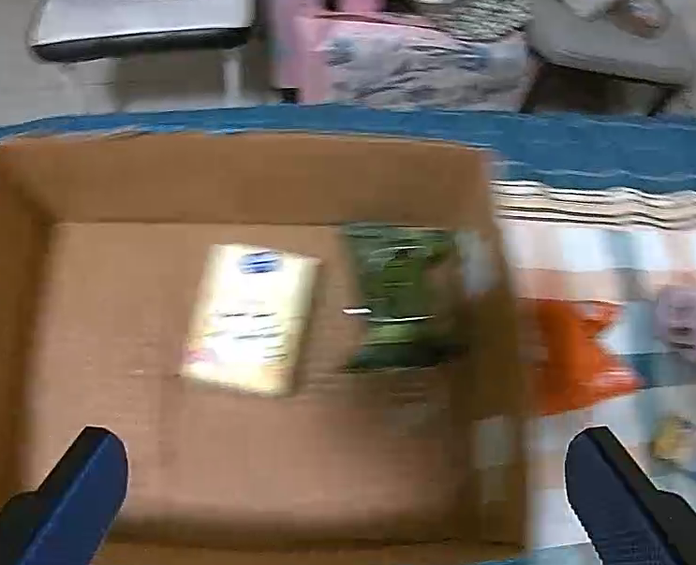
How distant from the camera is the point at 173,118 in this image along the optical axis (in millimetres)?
480

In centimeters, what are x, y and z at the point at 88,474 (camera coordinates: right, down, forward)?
(-4.7, 3.6, 9.4)

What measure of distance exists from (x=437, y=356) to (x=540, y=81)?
0.968 metres

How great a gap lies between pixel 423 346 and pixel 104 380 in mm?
223

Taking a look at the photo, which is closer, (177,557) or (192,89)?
(177,557)

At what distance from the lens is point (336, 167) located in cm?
37.4

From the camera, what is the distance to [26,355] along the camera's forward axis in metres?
0.374

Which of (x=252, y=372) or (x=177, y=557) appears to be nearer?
(x=177, y=557)

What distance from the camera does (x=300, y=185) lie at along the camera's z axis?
0.393m

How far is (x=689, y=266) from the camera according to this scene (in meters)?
0.462

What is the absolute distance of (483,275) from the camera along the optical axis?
0.371 metres

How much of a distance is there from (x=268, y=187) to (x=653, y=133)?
405 mm

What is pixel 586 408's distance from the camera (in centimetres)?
40.8

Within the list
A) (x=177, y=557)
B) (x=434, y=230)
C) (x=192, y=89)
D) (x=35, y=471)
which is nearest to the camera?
(x=177, y=557)

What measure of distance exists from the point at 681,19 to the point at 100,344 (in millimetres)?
1348

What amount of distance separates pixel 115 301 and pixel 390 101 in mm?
912

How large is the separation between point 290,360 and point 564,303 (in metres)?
0.205

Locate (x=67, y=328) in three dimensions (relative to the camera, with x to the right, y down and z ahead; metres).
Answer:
(-0.206, 0.035, 0.387)

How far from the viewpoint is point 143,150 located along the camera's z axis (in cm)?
34.4

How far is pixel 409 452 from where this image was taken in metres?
0.382

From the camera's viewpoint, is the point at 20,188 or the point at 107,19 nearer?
the point at 20,188

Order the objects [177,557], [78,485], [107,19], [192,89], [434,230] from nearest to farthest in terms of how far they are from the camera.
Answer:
[78,485] → [177,557] → [434,230] → [107,19] → [192,89]

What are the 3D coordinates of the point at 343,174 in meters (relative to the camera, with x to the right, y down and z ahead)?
(-0.003, -0.073, 0.382)
